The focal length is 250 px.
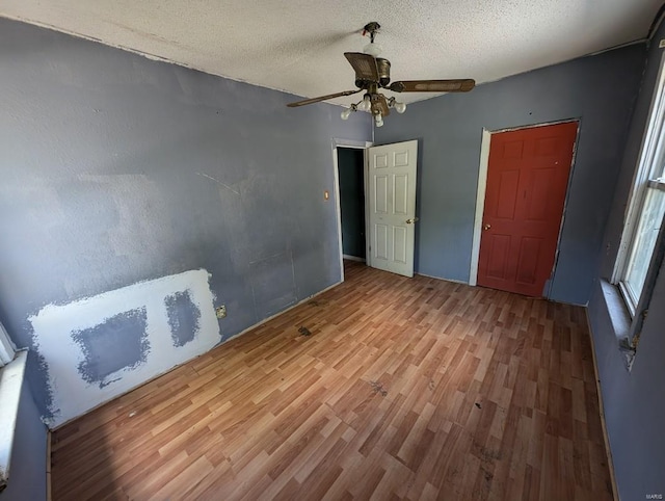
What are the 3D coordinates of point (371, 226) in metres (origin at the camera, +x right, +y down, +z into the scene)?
(0.62, -0.39, 3.94)

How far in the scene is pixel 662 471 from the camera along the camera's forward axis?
798mm

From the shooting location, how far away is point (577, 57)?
85.8 inches

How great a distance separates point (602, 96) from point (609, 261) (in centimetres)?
145

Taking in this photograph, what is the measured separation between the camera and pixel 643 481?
2.96 ft

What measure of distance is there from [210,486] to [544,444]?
70.1 inches

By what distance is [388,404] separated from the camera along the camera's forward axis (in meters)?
1.63

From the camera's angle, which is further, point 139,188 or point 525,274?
point 525,274

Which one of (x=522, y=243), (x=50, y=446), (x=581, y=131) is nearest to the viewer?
(x=50, y=446)

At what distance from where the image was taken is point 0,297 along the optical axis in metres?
1.38

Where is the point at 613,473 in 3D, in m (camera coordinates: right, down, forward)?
(1.34, 1.06, 1.18)

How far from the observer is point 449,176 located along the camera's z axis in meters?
3.14

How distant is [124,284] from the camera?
69.2 inches

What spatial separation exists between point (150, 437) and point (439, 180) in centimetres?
368

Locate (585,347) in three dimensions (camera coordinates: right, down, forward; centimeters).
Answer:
(209, 80, 203)

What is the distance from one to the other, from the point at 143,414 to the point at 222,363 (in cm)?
58

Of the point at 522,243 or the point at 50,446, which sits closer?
the point at 50,446

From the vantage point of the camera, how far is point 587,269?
2479 mm

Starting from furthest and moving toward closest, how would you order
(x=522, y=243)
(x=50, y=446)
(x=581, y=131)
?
1. (x=522, y=243)
2. (x=581, y=131)
3. (x=50, y=446)

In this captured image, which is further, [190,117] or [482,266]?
[482,266]

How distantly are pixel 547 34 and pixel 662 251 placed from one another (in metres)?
1.69

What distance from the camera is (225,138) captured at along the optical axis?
2.18 m

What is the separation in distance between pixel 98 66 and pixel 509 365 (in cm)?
351
